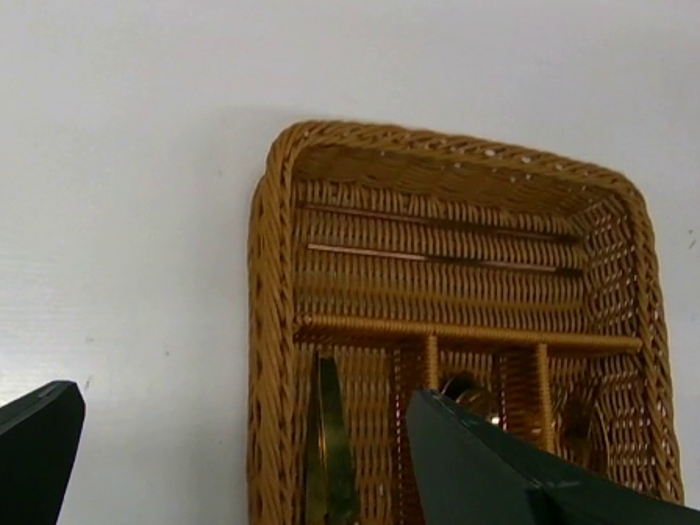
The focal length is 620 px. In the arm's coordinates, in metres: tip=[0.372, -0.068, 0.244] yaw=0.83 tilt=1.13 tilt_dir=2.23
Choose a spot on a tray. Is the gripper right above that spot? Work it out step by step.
Tray: pixel (428, 255)
Where the gripper would land: (129, 437)
Error right in the image ≈ 0.201 m
Error up in the image ≈ 0.131 m
Image right, in the arm's axes = (cos(yaw), sin(yaw)) = (cos(0.83), sin(0.83)) = (0.675, 0.738)
Image up, in the arm's axes = (-sin(yaw), cos(yaw)) = (-0.738, 0.675)
Move = error right × image right + error up × image up = 0.201 × (0.675, 0.738) + 0.131 × (-0.738, 0.675) = (0.039, 0.237) m
Goal = tip + move = (0.372, -0.068) + (0.039, 0.237) = (0.411, 0.169) m
Length of the move = √(0.039² + 0.237²) = 0.240 m
Lined up (within 0.02 m)? 0.240 ≥ 0.02, so no
